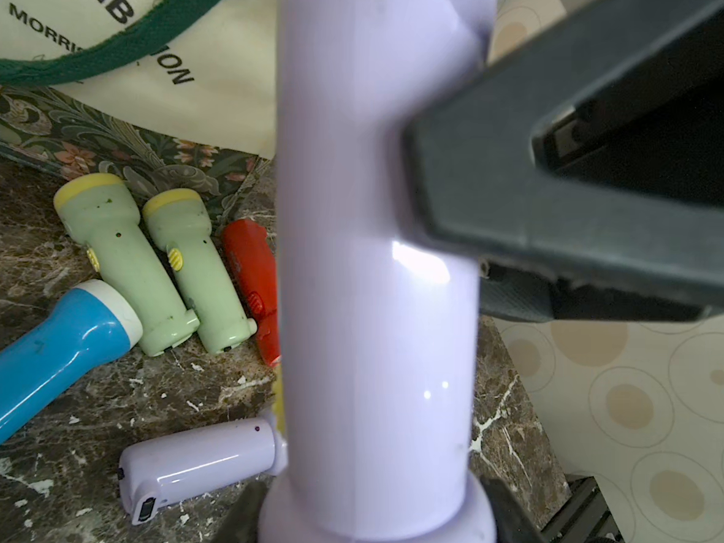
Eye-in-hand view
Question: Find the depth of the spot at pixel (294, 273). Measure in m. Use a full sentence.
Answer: Seen from the camera, the spot at pixel (294, 273) lies at a depth of 0.062 m.

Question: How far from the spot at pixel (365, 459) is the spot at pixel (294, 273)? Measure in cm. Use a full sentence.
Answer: The direct distance between the spot at pixel (294, 273) and the spot at pixel (365, 459) works out to 2.9 cm.

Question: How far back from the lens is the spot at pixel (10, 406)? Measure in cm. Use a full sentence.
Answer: Along the camera's viewing axis, the spot at pixel (10, 406) is 21.1 cm out.

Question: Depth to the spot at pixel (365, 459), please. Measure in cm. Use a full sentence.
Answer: In camera coordinates, the spot at pixel (365, 459) has a depth of 6.2 cm.

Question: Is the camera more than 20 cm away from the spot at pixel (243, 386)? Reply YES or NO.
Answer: YES

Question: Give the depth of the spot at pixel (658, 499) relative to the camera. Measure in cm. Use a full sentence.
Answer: The depth of the spot at pixel (658, 499) is 54.7 cm.

